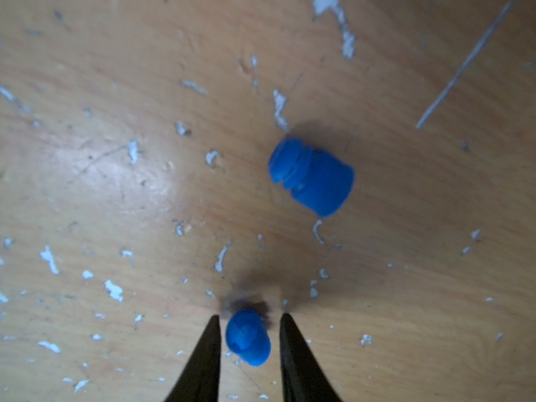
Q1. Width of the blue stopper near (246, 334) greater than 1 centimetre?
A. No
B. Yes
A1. B.

